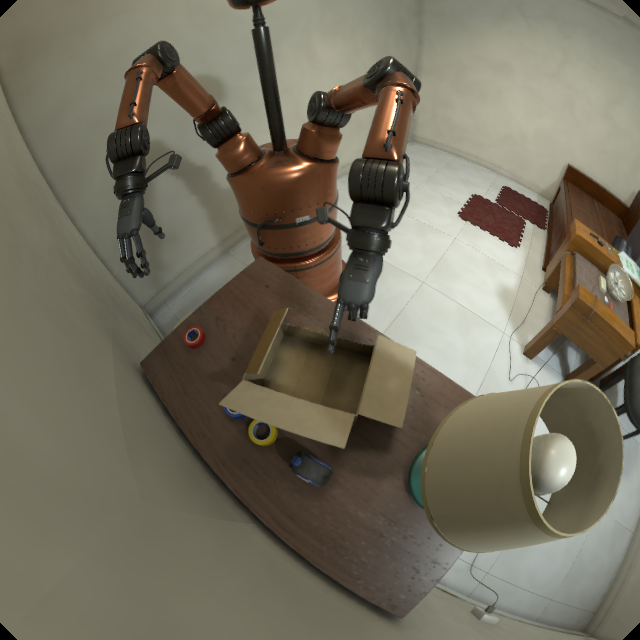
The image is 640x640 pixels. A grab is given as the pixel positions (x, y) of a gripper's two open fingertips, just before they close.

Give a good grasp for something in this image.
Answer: [[185, 349], [206, 328]]

